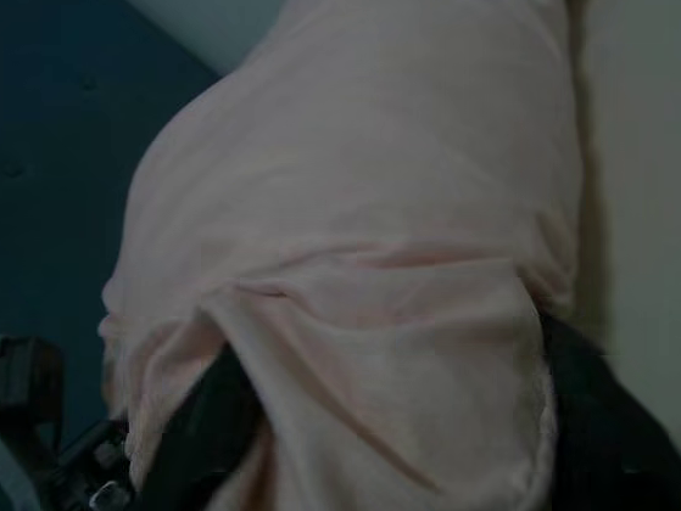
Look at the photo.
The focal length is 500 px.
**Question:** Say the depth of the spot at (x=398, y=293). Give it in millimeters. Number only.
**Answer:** 88

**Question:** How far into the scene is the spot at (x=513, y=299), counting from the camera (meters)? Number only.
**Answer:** 0.085

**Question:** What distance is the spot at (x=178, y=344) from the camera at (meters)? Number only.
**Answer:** 0.103

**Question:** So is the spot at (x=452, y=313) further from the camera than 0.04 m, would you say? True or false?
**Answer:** True.

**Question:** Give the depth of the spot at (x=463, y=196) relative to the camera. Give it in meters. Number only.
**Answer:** 0.112

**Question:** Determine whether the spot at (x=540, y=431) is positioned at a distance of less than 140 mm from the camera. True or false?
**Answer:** True.

